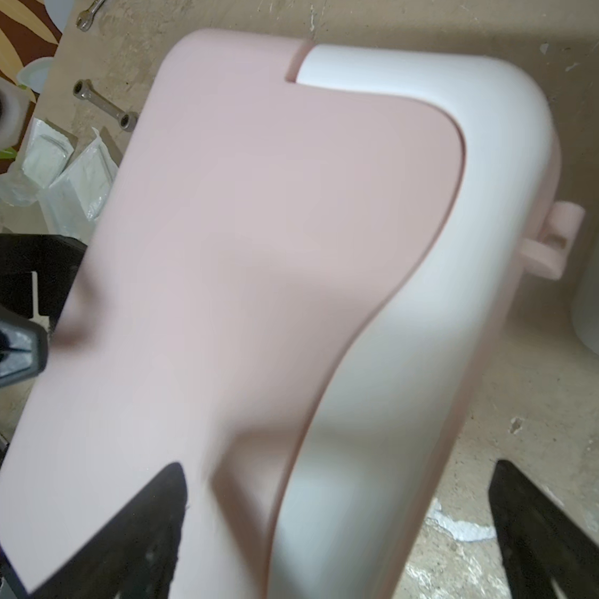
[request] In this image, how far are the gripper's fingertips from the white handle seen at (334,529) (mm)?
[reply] 11 millimeters
